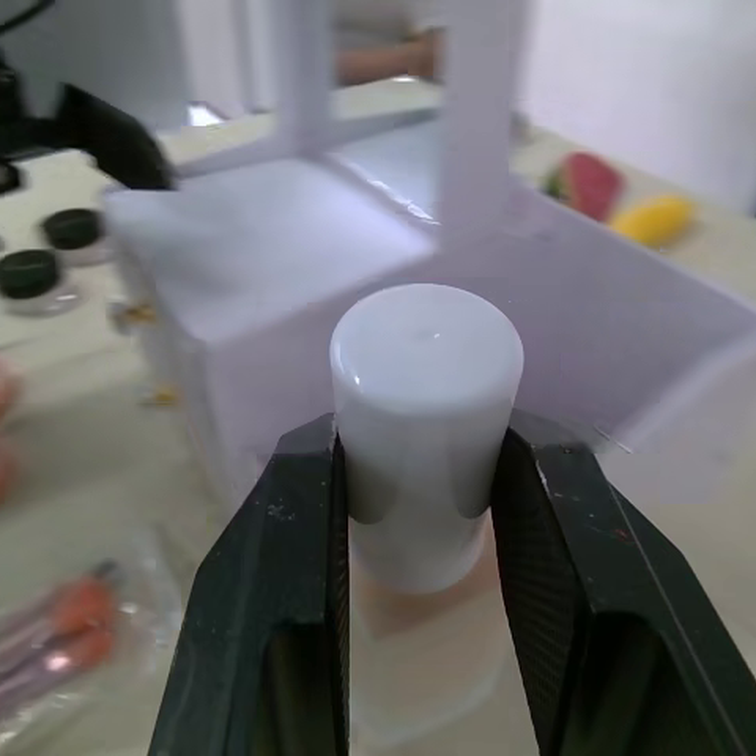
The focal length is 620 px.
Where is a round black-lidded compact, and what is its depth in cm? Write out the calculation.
Pixel: (30, 279)
Opposite edges: (4, 298), (63, 269)
Apparent size = sqrt((63 - 4)^2 + (298 - 269)^2) = 66 px
True size ≈ 4.7 cm
Distance from the camera = focal length * true size / apparent size = 620 * 4.7 / 66 = 44.2 cm
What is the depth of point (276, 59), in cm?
34.0
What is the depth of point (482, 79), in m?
0.229
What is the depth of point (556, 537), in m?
0.066
